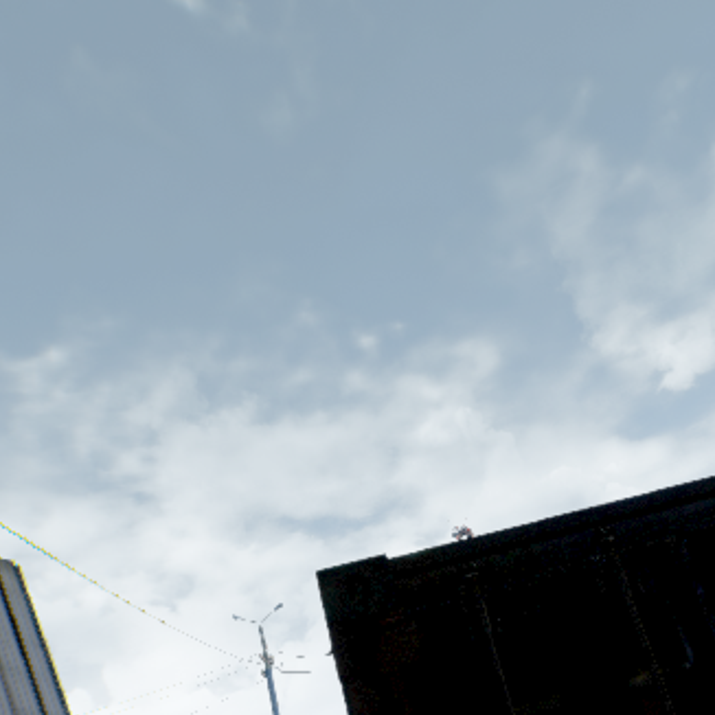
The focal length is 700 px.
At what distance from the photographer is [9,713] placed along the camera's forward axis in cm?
1731

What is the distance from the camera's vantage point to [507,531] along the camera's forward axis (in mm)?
2447

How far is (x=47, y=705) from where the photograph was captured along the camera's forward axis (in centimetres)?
1933

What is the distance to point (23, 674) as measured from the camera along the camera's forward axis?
19.1 metres

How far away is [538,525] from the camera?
245 centimetres

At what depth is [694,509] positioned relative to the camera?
243 cm

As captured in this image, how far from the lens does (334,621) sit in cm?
225

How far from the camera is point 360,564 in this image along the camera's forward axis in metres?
2.34

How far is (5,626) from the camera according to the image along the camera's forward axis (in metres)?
19.8
